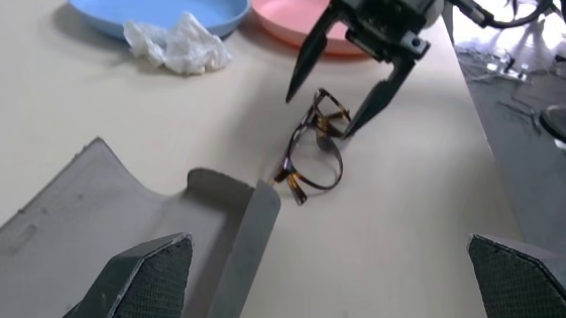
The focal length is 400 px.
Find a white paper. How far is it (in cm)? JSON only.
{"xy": [187, 48], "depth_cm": 35.9}
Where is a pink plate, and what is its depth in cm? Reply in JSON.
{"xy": [288, 8], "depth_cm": 51.0}
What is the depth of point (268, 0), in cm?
50.2
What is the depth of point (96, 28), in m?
0.392
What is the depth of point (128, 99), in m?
0.330
